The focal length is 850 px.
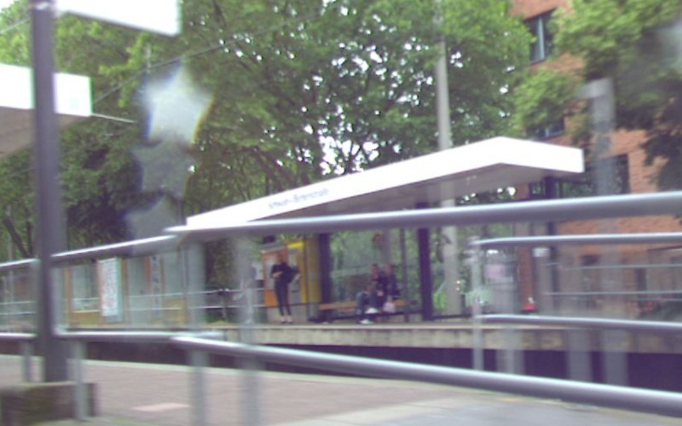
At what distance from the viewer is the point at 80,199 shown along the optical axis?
116 ft

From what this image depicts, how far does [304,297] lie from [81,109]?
38.4ft

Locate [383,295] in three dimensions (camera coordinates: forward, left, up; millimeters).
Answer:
(18489, -958, -1762)

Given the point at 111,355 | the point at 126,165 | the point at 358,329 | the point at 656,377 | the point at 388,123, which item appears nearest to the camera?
the point at 656,377

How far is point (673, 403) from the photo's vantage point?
11283 millimetres

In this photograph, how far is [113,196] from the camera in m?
39.2

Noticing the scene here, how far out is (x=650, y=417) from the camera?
10.1 m

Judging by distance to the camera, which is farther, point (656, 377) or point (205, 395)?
point (656, 377)

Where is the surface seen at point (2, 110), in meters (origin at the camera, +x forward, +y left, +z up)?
(9.80, 3.47, 1.00)

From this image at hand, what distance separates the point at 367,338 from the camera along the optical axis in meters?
16.2

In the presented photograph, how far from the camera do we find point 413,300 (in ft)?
59.1

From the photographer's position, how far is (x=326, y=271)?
819 inches

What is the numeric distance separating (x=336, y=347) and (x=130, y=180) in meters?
23.4

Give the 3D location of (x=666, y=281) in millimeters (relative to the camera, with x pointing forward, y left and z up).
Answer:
(12987, -5241, -1043)

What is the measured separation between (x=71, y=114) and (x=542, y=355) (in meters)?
7.90

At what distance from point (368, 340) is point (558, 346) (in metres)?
4.62

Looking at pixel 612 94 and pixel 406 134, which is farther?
pixel 406 134

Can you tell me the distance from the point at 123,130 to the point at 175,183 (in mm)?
5143

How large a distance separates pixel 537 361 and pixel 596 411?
278 centimetres

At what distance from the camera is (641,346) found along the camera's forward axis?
11264 mm

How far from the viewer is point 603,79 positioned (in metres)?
4.49

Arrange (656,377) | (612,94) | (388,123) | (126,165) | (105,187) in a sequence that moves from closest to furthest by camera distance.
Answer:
(612,94), (656,377), (388,123), (126,165), (105,187)

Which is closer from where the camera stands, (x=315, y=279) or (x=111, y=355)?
(x=315, y=279)
